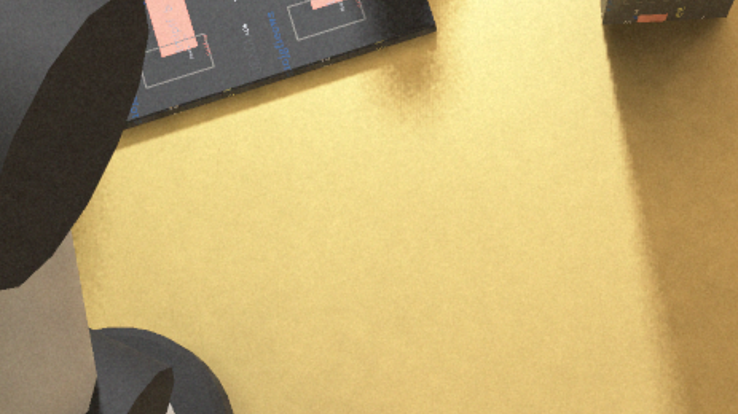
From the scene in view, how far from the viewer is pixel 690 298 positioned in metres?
0.816

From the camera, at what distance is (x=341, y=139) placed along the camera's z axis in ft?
2.753

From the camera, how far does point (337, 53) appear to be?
2.743 ft

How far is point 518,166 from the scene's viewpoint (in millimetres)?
831

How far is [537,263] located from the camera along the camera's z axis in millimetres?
823

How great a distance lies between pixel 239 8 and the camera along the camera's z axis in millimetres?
843

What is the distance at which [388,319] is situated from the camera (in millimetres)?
823
